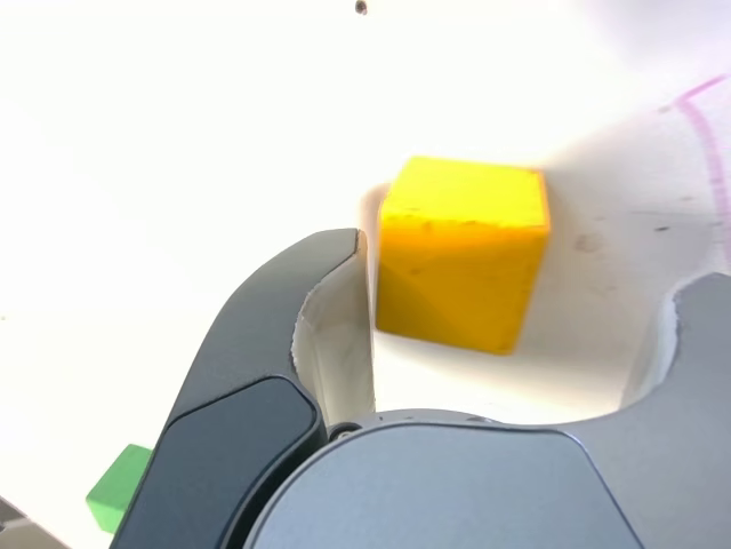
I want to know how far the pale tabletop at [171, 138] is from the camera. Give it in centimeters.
15.9
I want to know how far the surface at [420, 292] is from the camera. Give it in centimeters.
11.9
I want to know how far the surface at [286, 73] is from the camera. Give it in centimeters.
13.3
